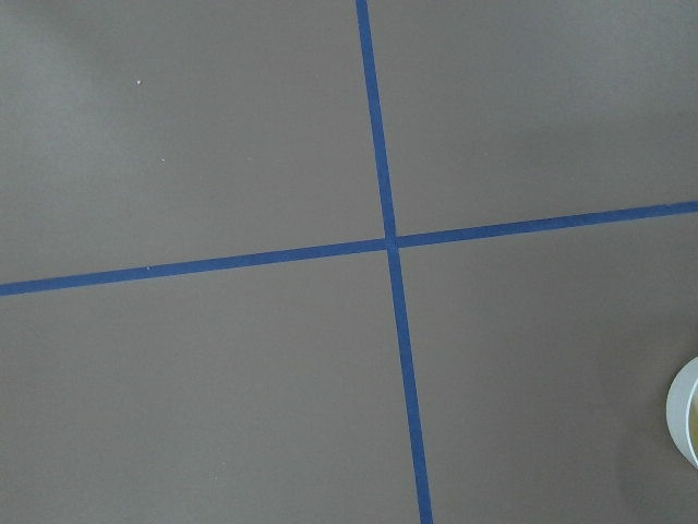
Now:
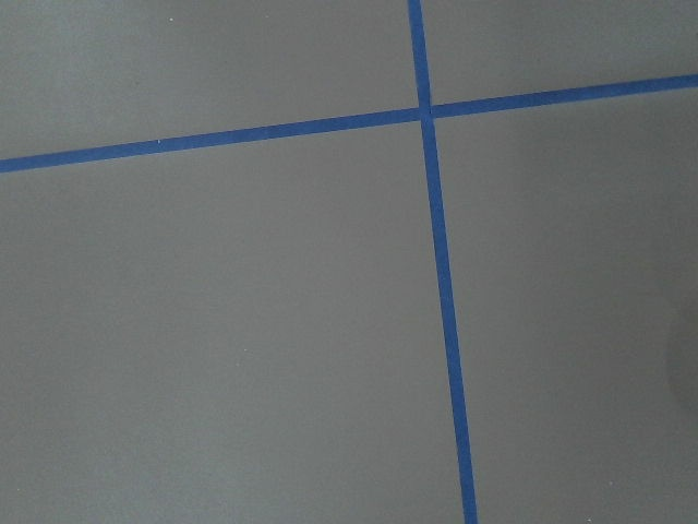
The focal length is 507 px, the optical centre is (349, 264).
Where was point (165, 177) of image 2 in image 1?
[151, 301]
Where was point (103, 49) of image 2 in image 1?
[97, 184]
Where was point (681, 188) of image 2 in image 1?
[624, 310]
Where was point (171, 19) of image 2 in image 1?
[161, 157]
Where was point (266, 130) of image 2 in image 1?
[246, 258]
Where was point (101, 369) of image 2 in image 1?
[83, 488]
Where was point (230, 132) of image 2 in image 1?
[213, 260]
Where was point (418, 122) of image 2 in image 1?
[384, 251]
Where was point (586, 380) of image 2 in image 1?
[547, 493]
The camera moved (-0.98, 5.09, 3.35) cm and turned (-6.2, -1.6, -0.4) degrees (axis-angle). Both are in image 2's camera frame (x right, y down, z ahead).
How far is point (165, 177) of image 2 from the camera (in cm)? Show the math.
In image 1: (151, 301)
Lens distortion: small
Corrected for the turn = (151, 301) rotated by (6.2, 1.6, 0.4) degrees = (167, 245)
Shift in y = 245 − 177 = 68 px
Pixels from centre = 245 − 264 = -19 px
Depth = (focal length × move down − pixels from centre × move ahead) / shift = (507 × 5.09 − (-19) × 3.35) / 68 = (2580.63 − (-63.65)) / 68 = 2644.28 / 68 = 38.9 cm
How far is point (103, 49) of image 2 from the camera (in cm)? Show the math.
In image 1: (97, 184)
Lens distortion: small
Corrected for the turn = (97, 184) rotated by (6.2, 1.6, 0.4) degrees = (110, 126)
Shift in y = 126 − 49 = 77 px
Pixels from centre = 126 − 264 = -138 px
Depth = (focal length × move down − pixels from centre × move ahead) / shift = (507 × 5.09 − (-138) × 3.35) / 77 = (2580.63 − (-462.3)) / 77 = 3042.93 / 77 = 39.5 cm
